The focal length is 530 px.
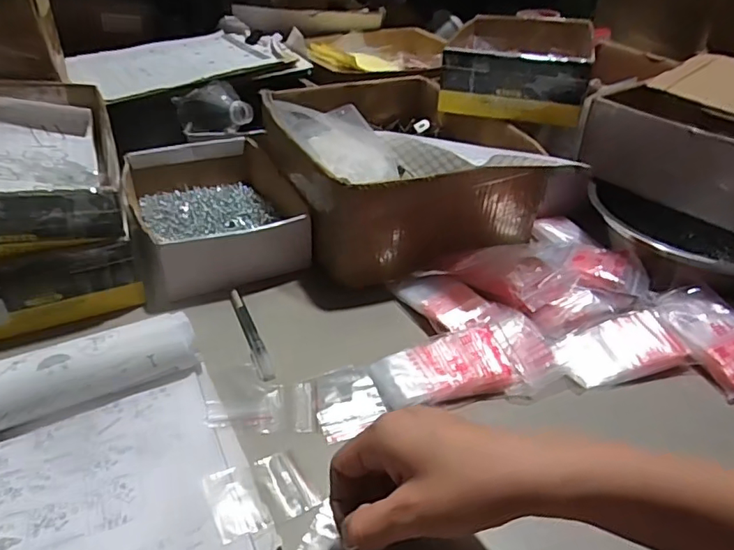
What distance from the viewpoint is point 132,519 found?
33.9 cm

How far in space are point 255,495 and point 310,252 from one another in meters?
0.277

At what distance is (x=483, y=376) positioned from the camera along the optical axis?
17.27 inches

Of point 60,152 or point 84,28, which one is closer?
point 60,152

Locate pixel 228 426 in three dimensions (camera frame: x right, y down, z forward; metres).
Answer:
(-0.105, 0.115, 0.402)

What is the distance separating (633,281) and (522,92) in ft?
0.882

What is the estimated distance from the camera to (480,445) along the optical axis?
0.918ft

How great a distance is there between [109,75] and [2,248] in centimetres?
41.9

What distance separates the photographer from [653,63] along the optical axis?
1.042m

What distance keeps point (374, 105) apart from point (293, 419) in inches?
20.86

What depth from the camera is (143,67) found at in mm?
803

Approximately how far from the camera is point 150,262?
0.523 metres

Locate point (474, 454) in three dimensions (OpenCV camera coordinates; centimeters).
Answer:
(5.5, 9.3, 27.6)

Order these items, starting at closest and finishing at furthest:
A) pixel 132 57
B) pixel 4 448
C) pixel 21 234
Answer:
pixel 4 448 < pixel 21 234 < pixel 132 57

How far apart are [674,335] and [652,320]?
22mm

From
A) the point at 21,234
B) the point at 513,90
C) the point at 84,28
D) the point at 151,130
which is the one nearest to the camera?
the point at 21,234

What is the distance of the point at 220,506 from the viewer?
1.139ft

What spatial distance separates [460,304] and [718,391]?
0.753ft

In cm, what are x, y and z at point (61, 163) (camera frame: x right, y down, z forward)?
(-32.2, -11.7, 56.1)

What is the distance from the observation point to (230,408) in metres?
0.418

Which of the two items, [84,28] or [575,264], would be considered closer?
[575,264]

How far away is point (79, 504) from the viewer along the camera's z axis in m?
0.347

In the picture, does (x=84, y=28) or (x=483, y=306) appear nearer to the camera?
(x=483, y=306)
